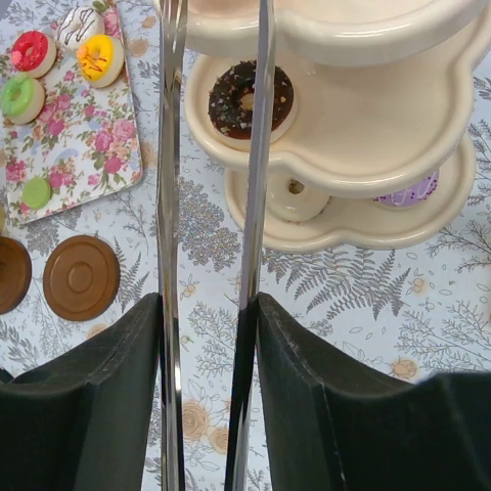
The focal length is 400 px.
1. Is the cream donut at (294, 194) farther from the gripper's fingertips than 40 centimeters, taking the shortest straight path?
no
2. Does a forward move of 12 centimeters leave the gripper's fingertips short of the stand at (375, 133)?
yes
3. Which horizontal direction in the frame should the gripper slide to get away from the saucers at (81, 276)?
right
